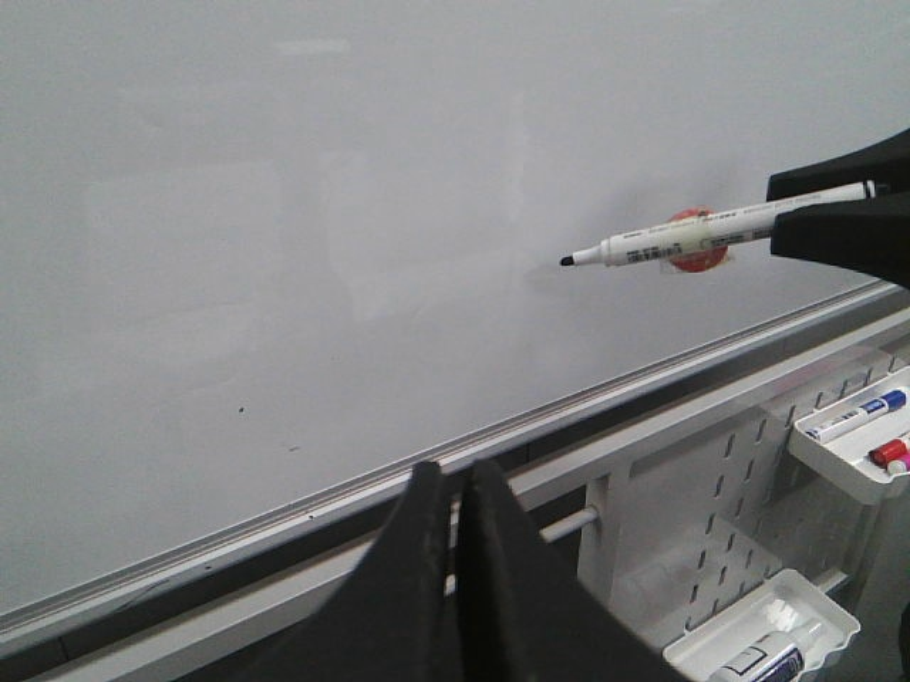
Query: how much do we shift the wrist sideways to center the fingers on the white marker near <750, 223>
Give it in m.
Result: 0.123 metres to the right
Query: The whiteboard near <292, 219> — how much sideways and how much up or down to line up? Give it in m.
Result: 0.061 metres to the left, then 0.009 metres up
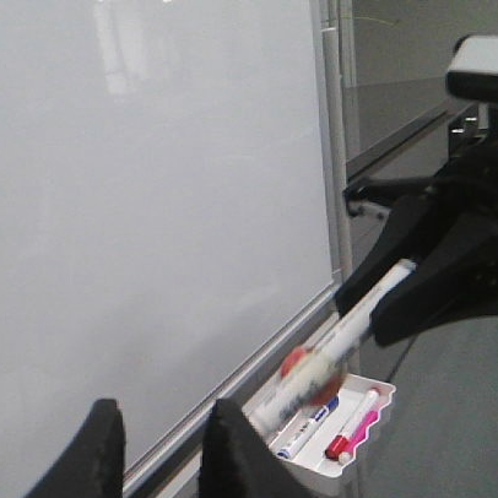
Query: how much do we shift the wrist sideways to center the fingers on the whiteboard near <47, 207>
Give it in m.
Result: 0.070 metres to the left
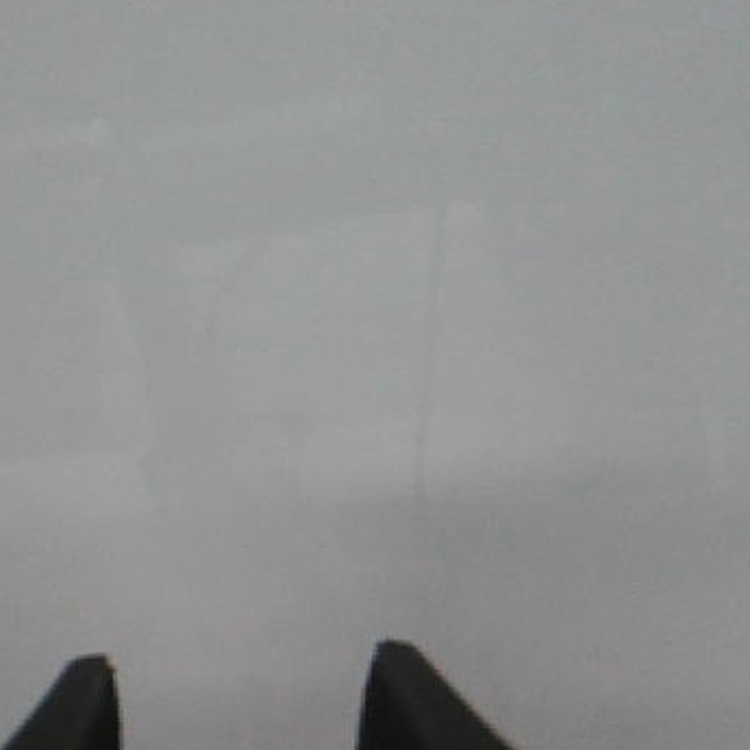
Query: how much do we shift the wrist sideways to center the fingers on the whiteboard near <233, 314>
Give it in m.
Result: 0.001 metres to the left
